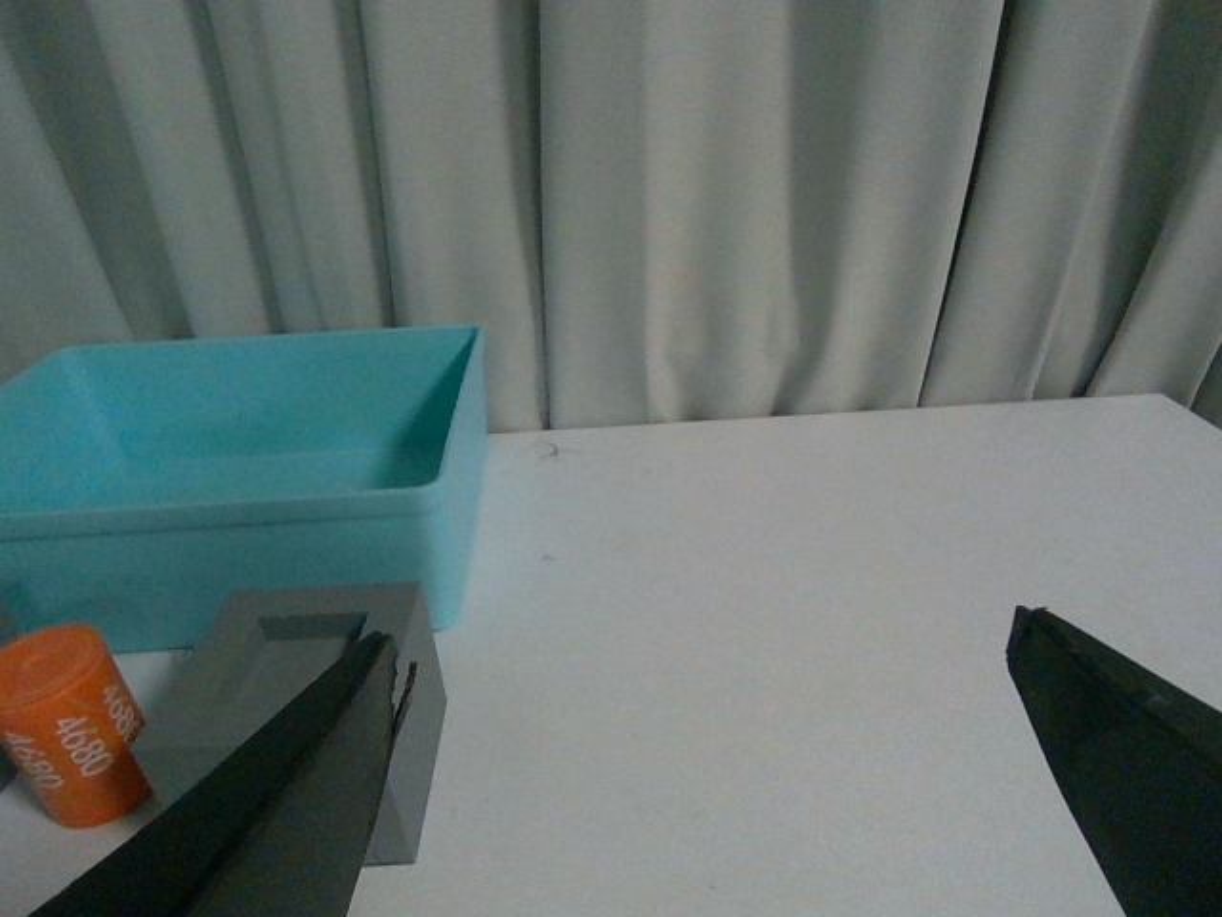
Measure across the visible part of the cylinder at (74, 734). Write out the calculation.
Physical size ≈ 9.1 cm
Endpoints: (23, 637), (118, 818)
Size in pixels = √((118 - 23)² + (818 - 637)²) = 204 px
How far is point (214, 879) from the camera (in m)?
0.062
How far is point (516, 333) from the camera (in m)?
0.602
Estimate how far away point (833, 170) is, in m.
0.552
